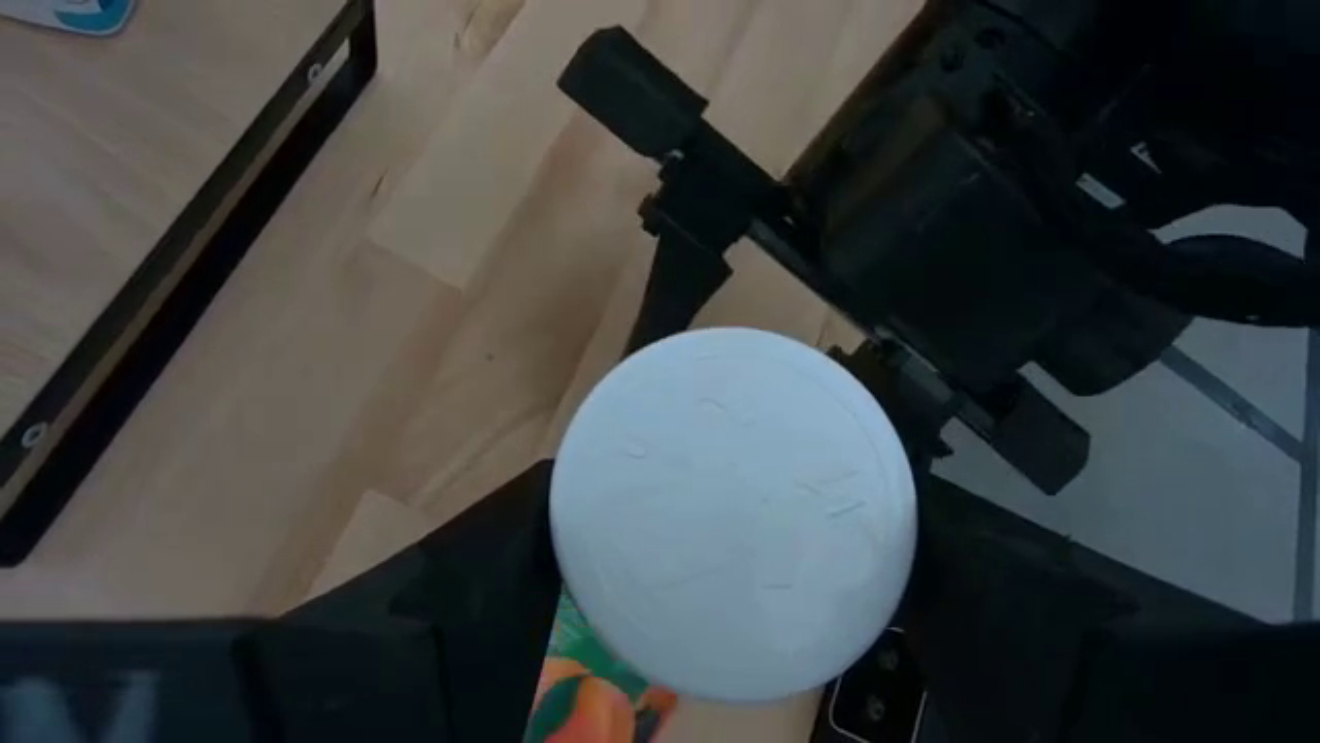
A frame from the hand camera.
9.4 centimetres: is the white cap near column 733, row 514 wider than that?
no

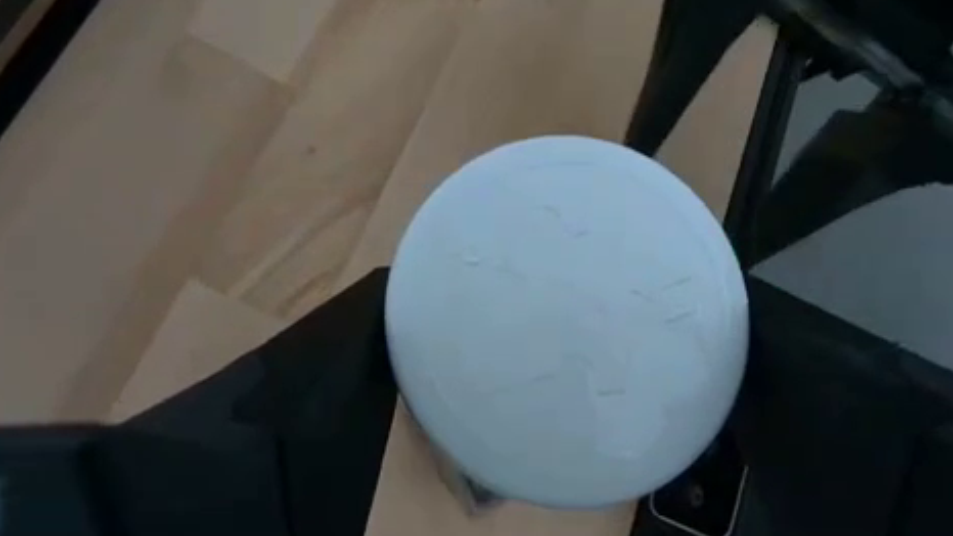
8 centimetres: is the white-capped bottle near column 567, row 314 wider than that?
no

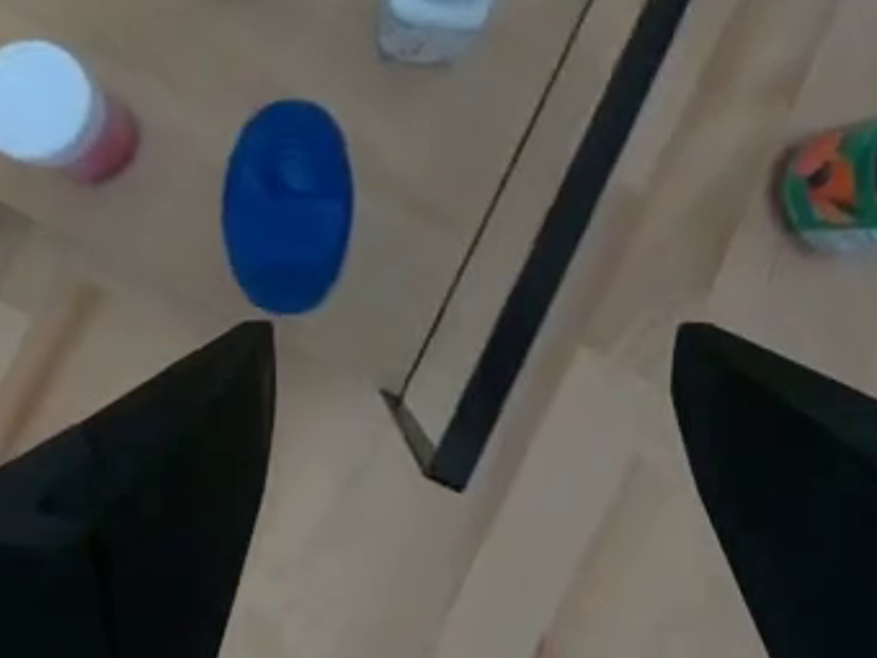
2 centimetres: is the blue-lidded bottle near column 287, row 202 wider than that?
yes

